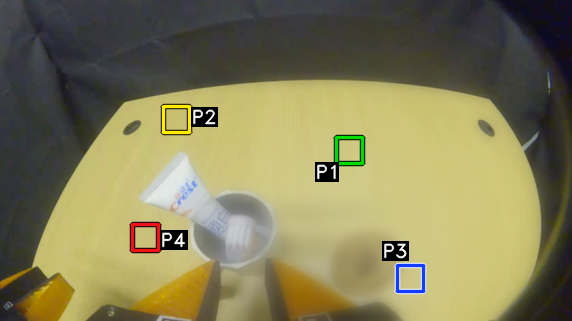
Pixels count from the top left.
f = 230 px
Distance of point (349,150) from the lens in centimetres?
Roughly 35.6 cm

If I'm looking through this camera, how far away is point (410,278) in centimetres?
Roughly 21.0 cm

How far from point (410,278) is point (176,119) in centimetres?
Roughly 57.1 cm

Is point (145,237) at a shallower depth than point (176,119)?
Yes

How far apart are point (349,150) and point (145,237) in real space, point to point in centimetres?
Roughly 36.7 cm

